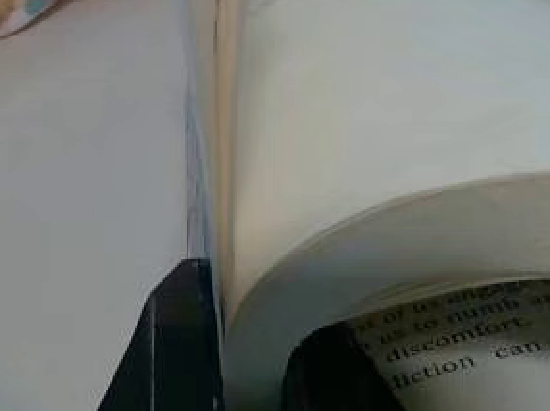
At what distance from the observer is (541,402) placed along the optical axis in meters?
0.104

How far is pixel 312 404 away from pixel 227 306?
12 millimetres

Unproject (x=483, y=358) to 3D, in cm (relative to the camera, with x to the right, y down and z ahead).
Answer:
(2.6, 1.9, 10.5)

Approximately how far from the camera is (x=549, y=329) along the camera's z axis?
10.6cm

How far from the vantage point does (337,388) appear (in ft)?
0.242

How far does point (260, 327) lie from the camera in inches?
2.94

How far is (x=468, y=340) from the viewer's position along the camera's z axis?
0.106 metres

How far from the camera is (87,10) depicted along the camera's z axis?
0.605 m

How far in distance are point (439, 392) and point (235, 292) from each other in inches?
1.57

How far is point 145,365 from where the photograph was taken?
0.241 ft

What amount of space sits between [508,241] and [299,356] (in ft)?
0.071

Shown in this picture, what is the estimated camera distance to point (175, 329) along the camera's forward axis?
0.076m

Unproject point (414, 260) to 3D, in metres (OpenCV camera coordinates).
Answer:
(0.013, 0.005, 0.075)

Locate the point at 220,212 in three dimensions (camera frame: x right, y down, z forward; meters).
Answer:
(-0.005, 0.001, 0.077)

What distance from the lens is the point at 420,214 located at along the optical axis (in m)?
0.073
